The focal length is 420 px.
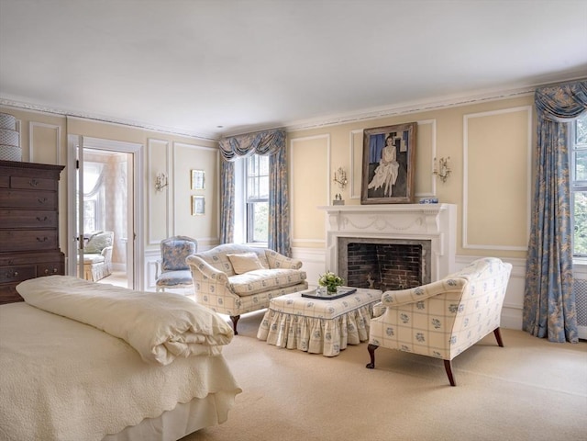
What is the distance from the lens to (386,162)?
5.83 metres

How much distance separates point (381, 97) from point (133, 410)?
4.63m

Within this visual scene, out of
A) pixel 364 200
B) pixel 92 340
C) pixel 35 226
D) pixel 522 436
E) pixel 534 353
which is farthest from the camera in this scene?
pixel 364 200

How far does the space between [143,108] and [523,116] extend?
15.9 feet

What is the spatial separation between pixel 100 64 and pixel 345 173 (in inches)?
138

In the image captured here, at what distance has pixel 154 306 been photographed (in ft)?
7.71

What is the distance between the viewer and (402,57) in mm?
4039

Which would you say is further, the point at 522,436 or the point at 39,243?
the point at 39,243

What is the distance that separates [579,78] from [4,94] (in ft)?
21.7

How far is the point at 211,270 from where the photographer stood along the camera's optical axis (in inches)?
198

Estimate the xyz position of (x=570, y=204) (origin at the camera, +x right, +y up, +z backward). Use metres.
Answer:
(2.97, 0.17, -4.53)

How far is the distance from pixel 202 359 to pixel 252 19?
2.48 metres

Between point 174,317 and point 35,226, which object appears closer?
point 174,317

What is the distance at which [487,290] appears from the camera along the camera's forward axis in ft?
12.0

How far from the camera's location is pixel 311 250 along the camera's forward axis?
660cm

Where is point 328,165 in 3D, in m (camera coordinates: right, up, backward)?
(0.54, 0.84, -6.47)

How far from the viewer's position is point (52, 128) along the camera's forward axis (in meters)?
5.62

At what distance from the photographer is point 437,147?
5492mm

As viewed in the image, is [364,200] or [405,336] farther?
[364,200]

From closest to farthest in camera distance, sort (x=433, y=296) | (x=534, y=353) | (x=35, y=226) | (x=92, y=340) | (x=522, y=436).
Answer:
(x=92, y=340) → (x=522, y=436) → (x=433, y=296) → (x=534, y=353) → (x=35, y=226)

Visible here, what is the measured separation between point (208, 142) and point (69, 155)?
2473 mm

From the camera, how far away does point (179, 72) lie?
4398 millimetres

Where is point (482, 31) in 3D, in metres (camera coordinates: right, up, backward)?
(1.57, 1.56, -3.49)
